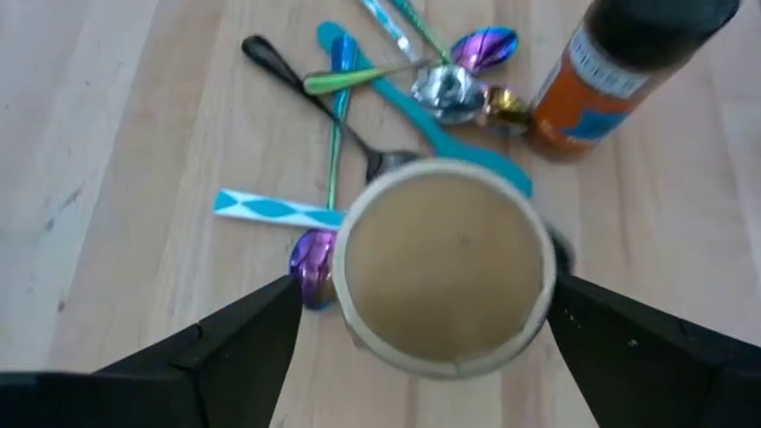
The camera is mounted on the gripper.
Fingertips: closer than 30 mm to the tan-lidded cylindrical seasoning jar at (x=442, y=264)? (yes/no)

yes

